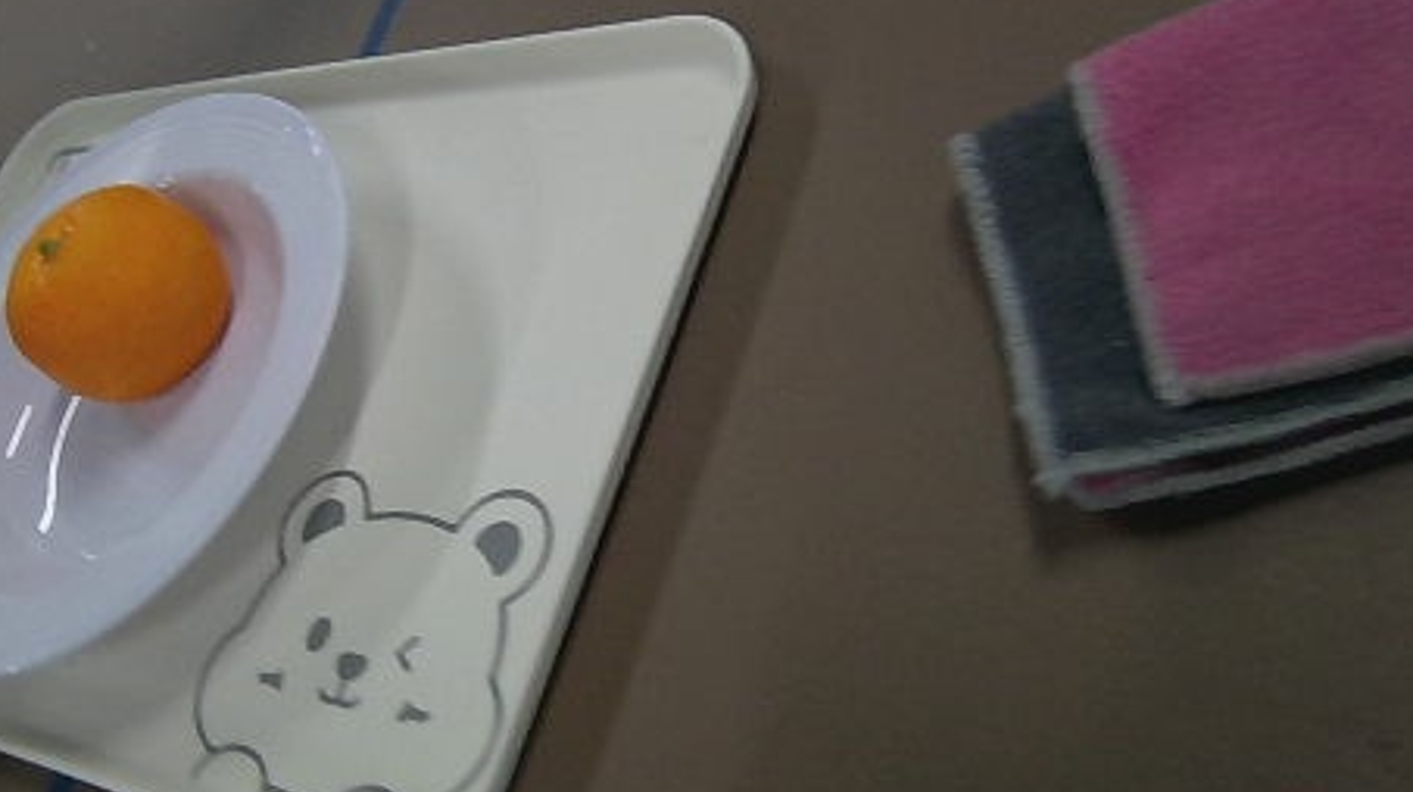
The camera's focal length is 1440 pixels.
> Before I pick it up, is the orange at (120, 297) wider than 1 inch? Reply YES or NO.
YES
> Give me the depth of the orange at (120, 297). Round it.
17 inches
